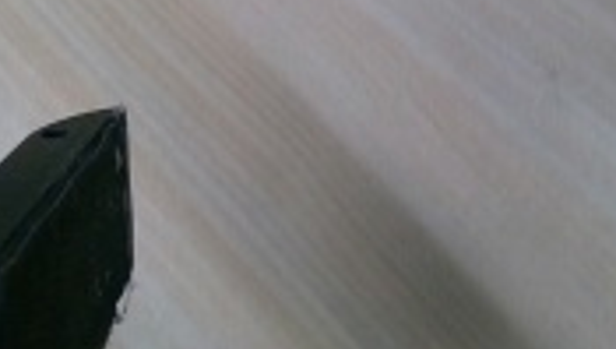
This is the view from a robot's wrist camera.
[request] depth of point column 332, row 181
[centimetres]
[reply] The depth is 15.6 centimetres.
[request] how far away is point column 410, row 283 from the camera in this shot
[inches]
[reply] Its depth is about 6.0 inches.
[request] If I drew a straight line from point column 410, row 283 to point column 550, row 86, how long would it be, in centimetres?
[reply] Just about 5.0 centimetres.
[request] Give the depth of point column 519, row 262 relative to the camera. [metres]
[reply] It's roughly 0.153 metres from the lens.
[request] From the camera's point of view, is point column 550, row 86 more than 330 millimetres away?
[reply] No
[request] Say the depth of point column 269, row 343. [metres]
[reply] Approximately 0.154 metres.
